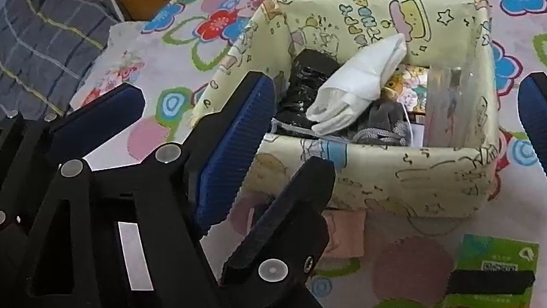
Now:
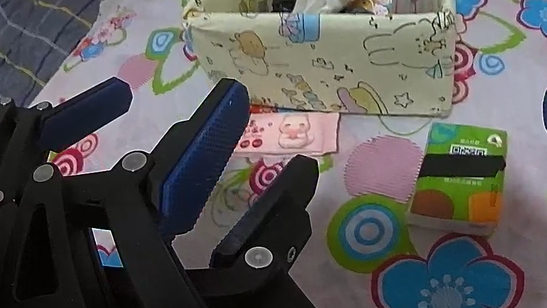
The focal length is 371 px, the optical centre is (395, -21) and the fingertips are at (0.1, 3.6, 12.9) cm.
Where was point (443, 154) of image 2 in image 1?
[474, 270]
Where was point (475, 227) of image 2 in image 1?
out of view
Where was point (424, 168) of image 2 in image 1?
[453, 283]
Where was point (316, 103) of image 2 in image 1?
[342, 205]
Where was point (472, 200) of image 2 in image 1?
out of view
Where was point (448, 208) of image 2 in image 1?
out of view
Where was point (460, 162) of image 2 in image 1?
[490, 279]
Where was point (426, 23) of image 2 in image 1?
[466, 160]
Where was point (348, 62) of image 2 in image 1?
[377, 184]
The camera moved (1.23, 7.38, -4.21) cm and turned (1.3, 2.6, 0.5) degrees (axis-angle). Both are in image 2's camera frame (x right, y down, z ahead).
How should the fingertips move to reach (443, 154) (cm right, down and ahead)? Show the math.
Match in image 1: (474, 270)
Lens distortion: too large to triangulate
Depth by eye ≈ 21.2 cm
Right of the camera ≈ 3.0 cm
Down from the camera ≈ 10.9 cm
From the fingertips = (right, down, depth) - fingertips = (3.0, 10.9, 21.2) - (0.1, 3.6, 12.9) = (2.9, 7.3, 8.3) cm
Between the fingers? no
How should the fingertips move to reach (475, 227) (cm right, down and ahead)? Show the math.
Match in image 1: out of view, so can't triangulate
Depth by eye ≈ 17.4 cm
Right of the camera ≈ 4.6 cm
Down from the camera ≈ 14.2 cm
From the fingertips = (right, down, depth) - fingertips = (4.6, 14.2, 17.4) - (0.1, 3.6, 12.9) = (4.5, 10.6, 4.5) cm
Between the fingers? no
